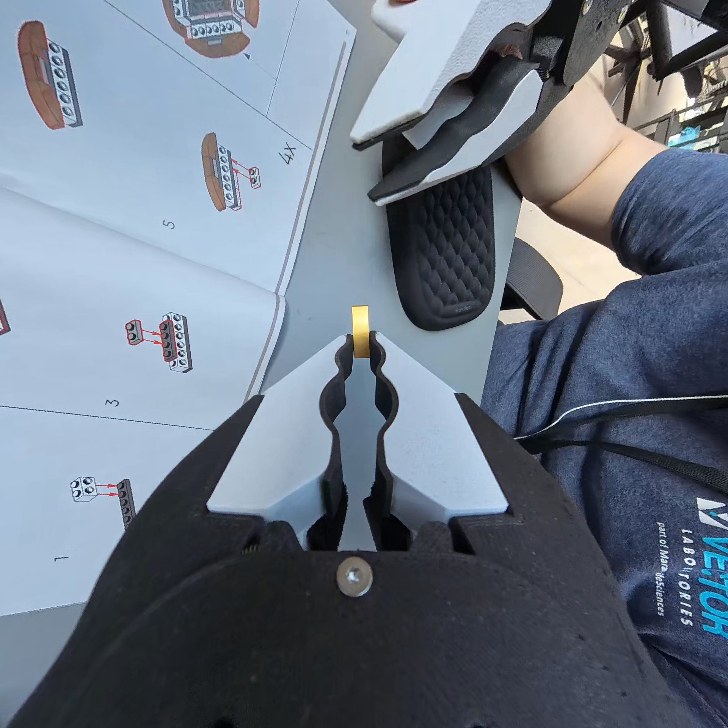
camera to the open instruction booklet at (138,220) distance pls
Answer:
0.159 m.
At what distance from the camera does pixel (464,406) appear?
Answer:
0.091 m.
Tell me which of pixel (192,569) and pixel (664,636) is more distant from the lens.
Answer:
Pixel (664,636).
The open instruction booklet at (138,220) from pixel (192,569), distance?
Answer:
0.175 m.
